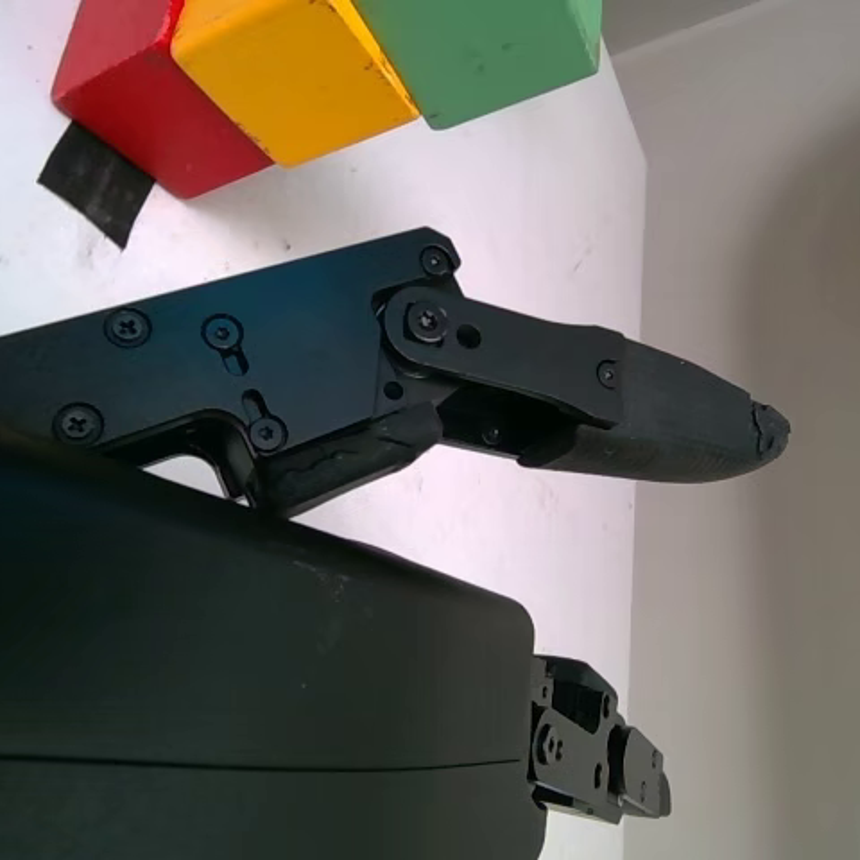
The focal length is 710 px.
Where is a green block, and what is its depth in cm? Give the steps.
Location: (484, 47)
Endpoints: (395, 65), (597, 65)
Size in the image = 597 - 395 = 202 px
Physical size: about 5.4 cm
Distance from the camera = focal length * physical size / size in the image = 710 * 5.4 / 202 = 19.0 cm
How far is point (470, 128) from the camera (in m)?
0.44
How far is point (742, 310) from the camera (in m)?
0.81
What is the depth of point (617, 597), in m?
0.60
